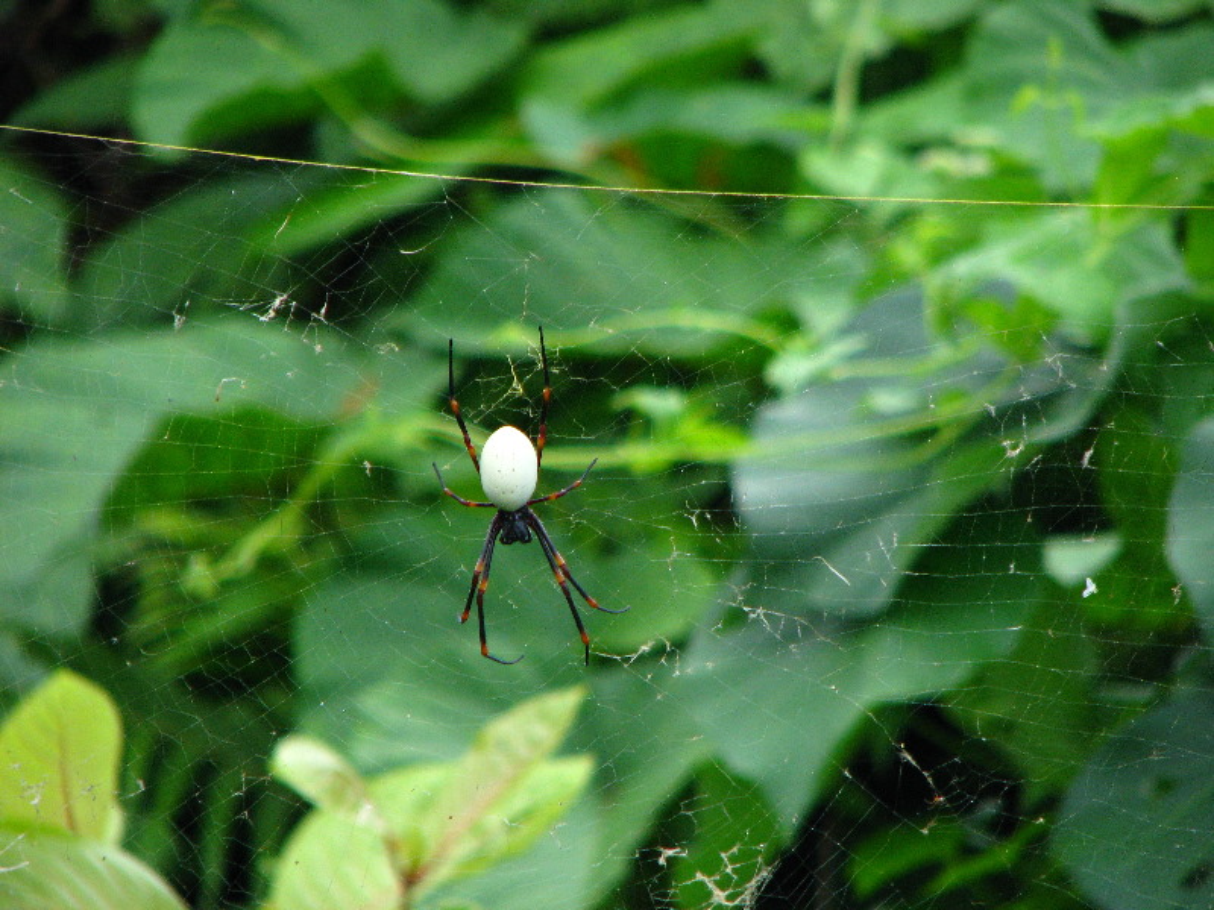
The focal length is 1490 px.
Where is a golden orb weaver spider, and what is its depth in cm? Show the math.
Location: (515, 502)
Endpoints: (451, 338), (521, 657)
Size in pixels = sqrt((521 - 451)^2 + (657 - 338)^2) = 327 px
Physical size: about 9.0 cm
Distance from the camera = focal length * physical size / size in pixels = 1490 * 9.0 / 327 = 41.0 cm
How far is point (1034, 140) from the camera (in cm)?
47.5
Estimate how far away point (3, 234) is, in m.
0.482
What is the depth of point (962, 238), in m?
0.450
